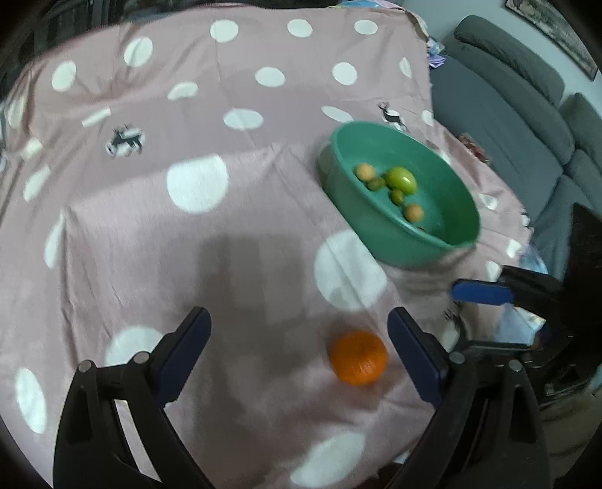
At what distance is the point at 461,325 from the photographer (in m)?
0.22

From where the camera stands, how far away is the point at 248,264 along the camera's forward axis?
0.21 m

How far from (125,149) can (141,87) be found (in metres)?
0.23

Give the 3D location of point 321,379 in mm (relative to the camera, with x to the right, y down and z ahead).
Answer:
(15, 107, 164)

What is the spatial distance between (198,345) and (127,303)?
0.404 ft

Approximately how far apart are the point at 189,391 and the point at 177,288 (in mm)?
88

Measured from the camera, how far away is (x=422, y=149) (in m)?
0.29

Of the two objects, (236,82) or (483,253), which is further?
(236,82)

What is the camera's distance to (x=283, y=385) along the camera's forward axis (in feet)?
0.51

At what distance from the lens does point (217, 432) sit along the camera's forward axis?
0.12 m

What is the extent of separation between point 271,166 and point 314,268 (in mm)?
129

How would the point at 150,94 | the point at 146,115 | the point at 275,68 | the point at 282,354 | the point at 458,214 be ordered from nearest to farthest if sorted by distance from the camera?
the point at 282,354
the point at 458,214
the point at 146,115
the point at 150,94
the point at 275,68

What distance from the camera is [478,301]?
0.14 meters

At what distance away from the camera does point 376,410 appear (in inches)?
4.95

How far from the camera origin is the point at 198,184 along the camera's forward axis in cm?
22.2

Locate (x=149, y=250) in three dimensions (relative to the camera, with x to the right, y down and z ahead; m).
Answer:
(-0.146, 0.004, 0.186)

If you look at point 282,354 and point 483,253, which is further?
point 483,253

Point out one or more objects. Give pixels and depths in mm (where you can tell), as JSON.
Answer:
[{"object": "grey sofa", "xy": [527, 124]}, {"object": "pink cloth", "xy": [187, 225], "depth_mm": 211}, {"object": "orange", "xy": [359, 357], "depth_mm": 146}, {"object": "green bowl", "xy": [380, 229], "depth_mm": 193}]
